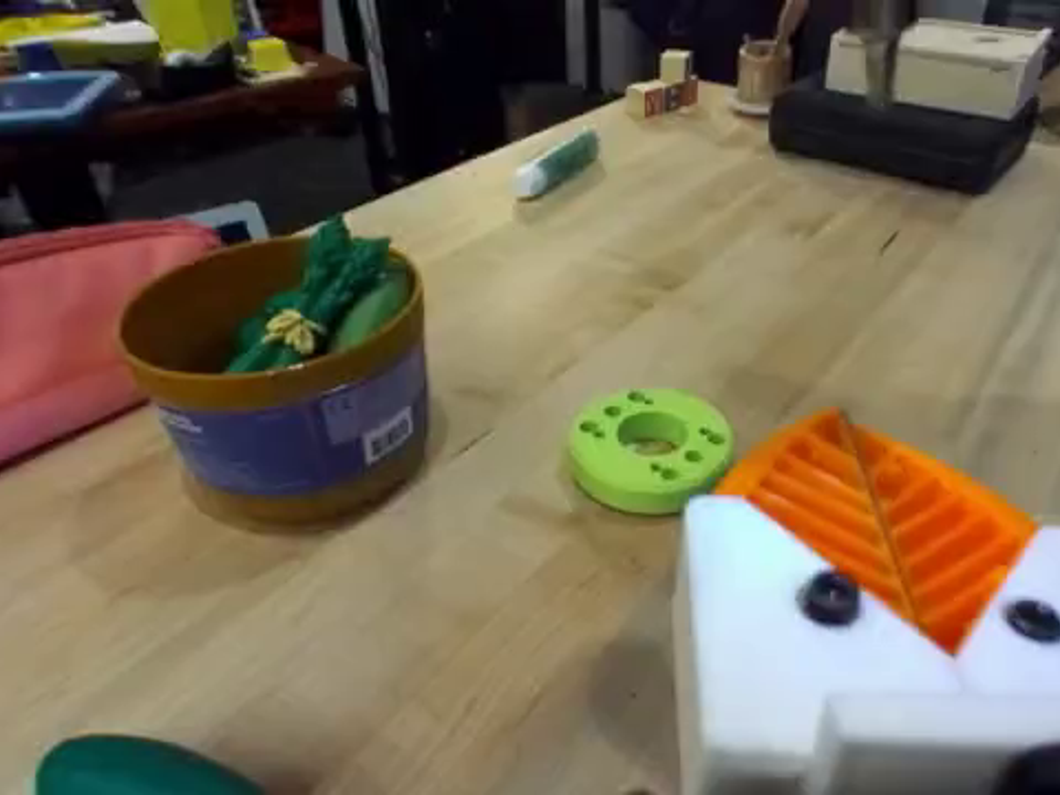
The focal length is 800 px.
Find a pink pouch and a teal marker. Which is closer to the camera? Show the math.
Pink pouch: at (36, 332), depth ≈ 44.2 cm
Teal marker: at (555, 162), depth ≈ 75.6 cm
Comparison: 44.2 < 75.6
Answer: pink pouch
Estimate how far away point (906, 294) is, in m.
0.599
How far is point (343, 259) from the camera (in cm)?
37.6
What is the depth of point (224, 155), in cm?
332.2
